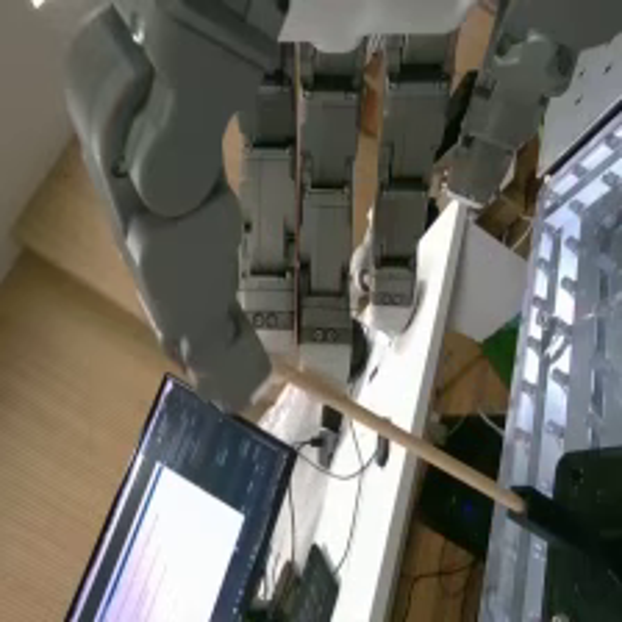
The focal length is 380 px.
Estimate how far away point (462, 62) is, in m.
2.545
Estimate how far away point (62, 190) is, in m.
2.447
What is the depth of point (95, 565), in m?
0.765
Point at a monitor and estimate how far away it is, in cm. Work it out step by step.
Position in the image: (181, 515)
Endpoints: (117, 497), (263, 557)
Size in the image = √((263 - 117)² + (557 - 497)²) = 158 px
Actual size ≈ 32.2 cm
Depth = focal length × actual size / size in the image = 380 × 32.2 / 158 = 77.4 cm
